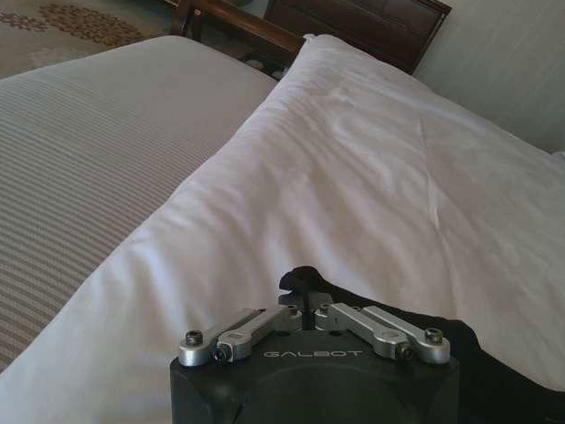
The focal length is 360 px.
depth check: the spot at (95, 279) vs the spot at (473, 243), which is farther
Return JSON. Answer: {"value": "spot at (473, 243)"}
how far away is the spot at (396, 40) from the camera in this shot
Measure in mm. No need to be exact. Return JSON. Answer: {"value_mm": 2457}
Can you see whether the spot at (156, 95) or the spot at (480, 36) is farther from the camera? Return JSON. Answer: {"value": "spot at (480, 36)"}
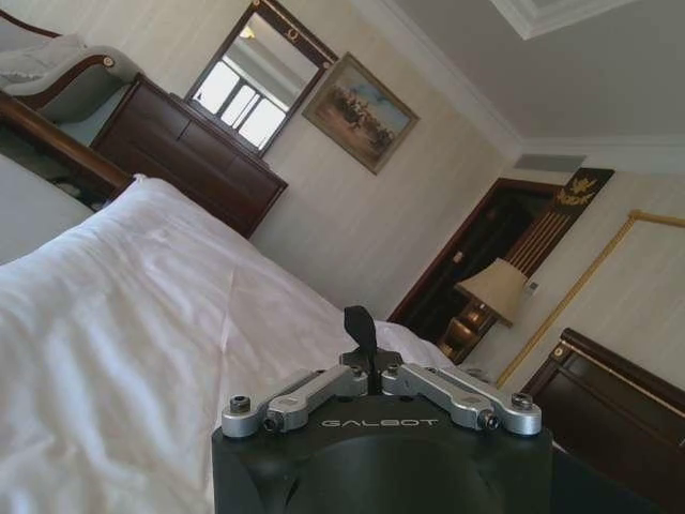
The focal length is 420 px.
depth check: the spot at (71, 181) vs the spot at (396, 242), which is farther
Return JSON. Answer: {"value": "spot at (396, 242)"}
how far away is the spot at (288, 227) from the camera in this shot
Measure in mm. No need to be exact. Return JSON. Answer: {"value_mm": 3502}
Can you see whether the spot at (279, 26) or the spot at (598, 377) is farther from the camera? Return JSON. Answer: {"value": "spot at (279, 26)"}
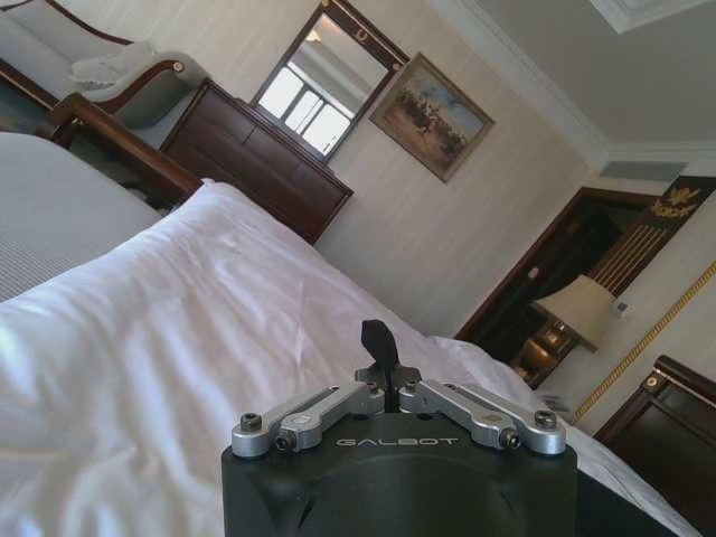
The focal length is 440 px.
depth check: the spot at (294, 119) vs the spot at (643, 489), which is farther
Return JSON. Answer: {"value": "spot at (294, 119)"}
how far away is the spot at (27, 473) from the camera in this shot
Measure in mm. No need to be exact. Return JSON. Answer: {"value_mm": 256}
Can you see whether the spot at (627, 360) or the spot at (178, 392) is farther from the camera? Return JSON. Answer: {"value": "spot at (627, 360)"}
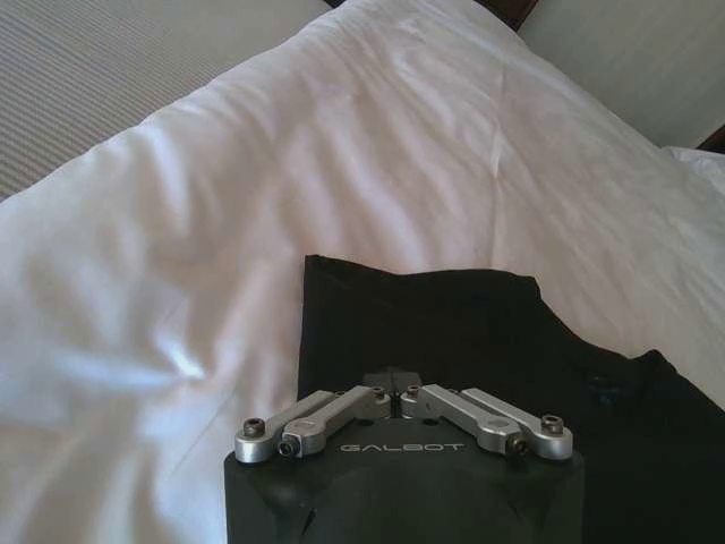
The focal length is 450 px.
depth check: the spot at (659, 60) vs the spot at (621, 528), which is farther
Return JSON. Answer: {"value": "spot at (659, 60)"}
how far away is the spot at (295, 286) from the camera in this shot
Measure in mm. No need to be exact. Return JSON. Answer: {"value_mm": 273}
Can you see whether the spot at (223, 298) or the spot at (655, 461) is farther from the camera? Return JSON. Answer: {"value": "spot at (655, 461)"}
